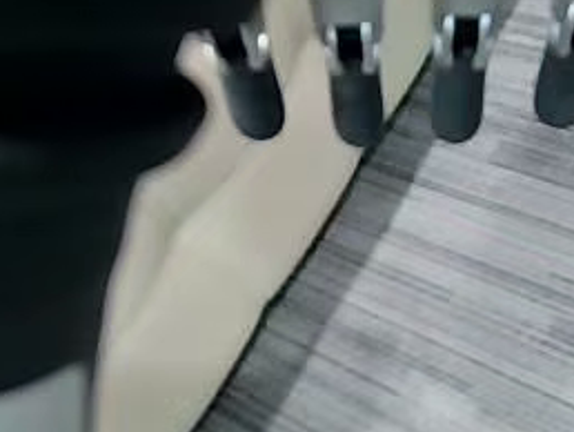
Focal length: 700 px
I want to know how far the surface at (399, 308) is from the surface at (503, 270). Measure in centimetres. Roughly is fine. approx. 11 centimetres
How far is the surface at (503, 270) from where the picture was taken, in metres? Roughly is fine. approx. 0.66 metres
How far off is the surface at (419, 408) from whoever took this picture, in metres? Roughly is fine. approx. 0.63 metres
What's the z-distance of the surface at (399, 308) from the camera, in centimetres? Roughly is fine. approx. 69 centimetres
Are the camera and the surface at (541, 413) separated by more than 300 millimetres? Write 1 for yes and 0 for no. 1
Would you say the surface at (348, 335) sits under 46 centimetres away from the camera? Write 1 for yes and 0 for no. 0
